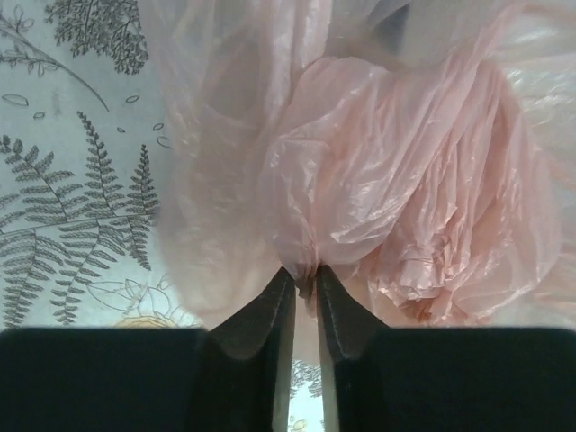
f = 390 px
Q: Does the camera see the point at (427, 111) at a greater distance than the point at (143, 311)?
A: nope
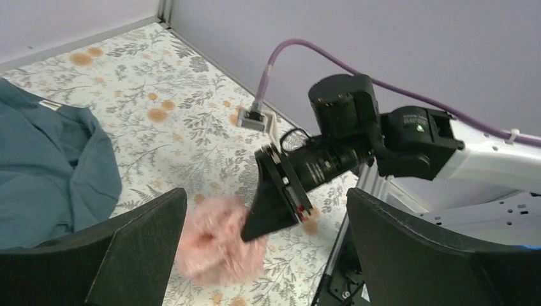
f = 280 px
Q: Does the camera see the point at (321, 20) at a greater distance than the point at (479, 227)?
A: yep
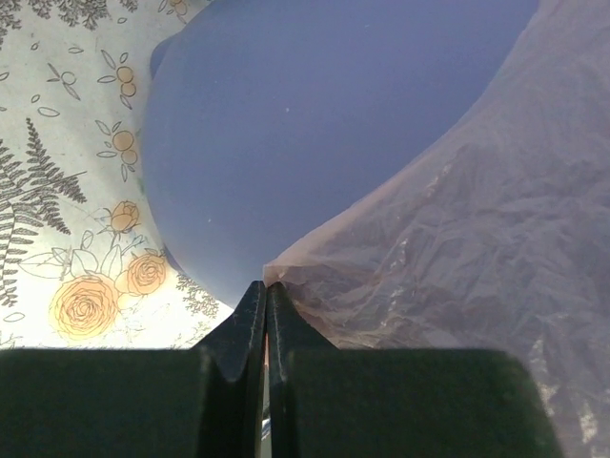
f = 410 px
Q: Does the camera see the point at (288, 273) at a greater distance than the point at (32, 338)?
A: nope
